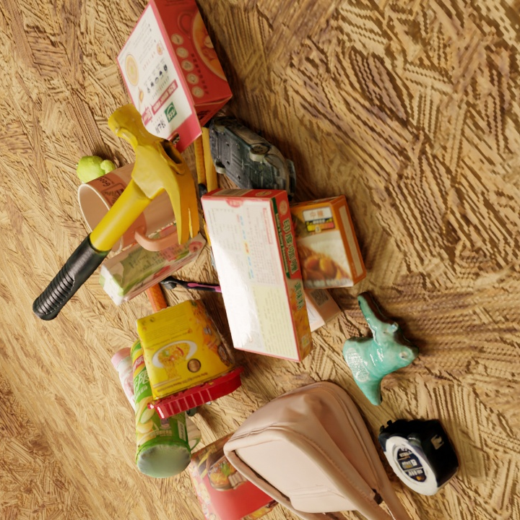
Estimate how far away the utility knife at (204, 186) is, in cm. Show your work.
Edge pixels: (194, 140), (209, 245)
Actual size across the line of sight ≈ 11.4 cm
Size in the image = sqrt((209 - 194)^2 + (245 - 140)^2) = 106 px
Focal length ≈ 660 px
Depth = focal length * actual size / size in the image = 660 * 11.4 / 106 = 71.0 cm
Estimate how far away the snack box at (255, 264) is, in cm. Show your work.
Edge pixels: (243, 189), (272, 357)
Actual size across the line of sight ≈ 15.2 cm
Size in the image = sqrt((272 - 243)^2 + (357 - 189)^2) = 170 px
Depth = focal length * actual size / size in the image = 660 * 15.2 / 170 = 59.0 cm
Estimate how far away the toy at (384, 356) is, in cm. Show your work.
Edge pixels: (358, 296), (416, 357)
Actual size across the line of sight ≈ 7.7 cm
Size in the image = sqrt((416 - 358)^2 + (357 - 296)^2) = 84 px
Depth = focal length * actual size / size in the image = 660 * 7.7 / 84 = 60.5 cm
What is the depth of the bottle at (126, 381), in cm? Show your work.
Edge pixels: (112, 356), (192, 448)
Actual size across the line of sight ≈ 19.7 cm
Size in the image = sqrt((192 - 112)^2 + (448 - 356)^2) = 122 px
Depth = focal length * actual size / size in the image = 660 * 19.7 / 122 = 106.6 cm
